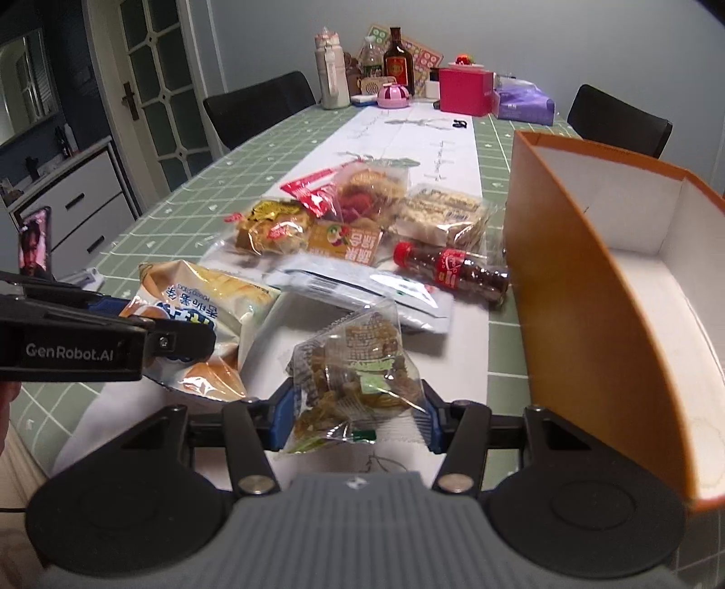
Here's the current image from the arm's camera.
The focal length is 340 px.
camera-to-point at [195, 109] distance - 134.5cm
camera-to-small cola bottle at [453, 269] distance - 25.2cm
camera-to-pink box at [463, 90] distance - 68.7cm
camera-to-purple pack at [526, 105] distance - 64.5cm
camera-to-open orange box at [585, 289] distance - 12.7cm
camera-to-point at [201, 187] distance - 52.1cm
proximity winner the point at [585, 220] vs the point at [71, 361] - The point at [71, 361]
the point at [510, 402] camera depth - 19.3cm
